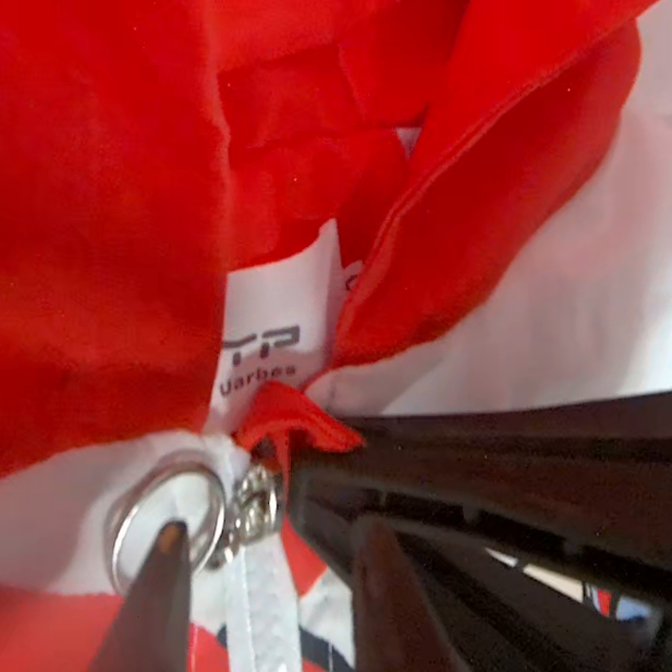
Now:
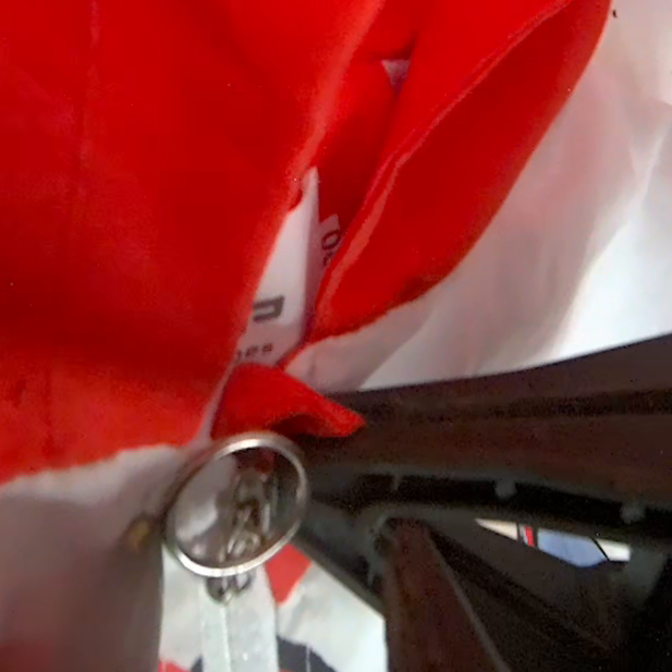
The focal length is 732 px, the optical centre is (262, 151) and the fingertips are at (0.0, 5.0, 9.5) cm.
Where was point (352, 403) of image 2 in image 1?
[356, 424]
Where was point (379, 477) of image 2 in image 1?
[371, 491]
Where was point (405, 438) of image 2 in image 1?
[391, 459]
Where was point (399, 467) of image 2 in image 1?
[384, 485]
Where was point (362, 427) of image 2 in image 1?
[359, 446]
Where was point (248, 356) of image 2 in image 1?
[273, 376]
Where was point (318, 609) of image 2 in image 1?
[339, 611]
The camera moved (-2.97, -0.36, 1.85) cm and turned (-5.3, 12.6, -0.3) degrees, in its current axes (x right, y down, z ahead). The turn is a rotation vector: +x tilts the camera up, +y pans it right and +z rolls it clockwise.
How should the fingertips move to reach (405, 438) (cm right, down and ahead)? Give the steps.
Match in image 1: (391, 459)
Lens distortion: small
With the camera's turn undone = (391, 459) rotated by (5.3, -12.6, 0.3) degrees = (226, 379)
Disparity in x = 226 - 405 = -179 px
Pixels from centre = 226 - 262 = -36 px
Depth = (focal length * move right - pixels from centre * move ahead) / disparity = (732 * (-2.97) - (-36) * 1.85) / (-179) = (-2174.04 - (-66.6)) / (-179) = -2107.44 / (-179) = 11.8 cm
Right of the camera ≈ 2.3 cm
Down from the camera ≈ 4.3 cm
From the fingertips = (right, down, depth) - fingertips = (2.3, 4.3, 11.8) - (0.0, 5.0, 9.5) = (2.3, -0.7, 2.3) cm
Between the fingers? no
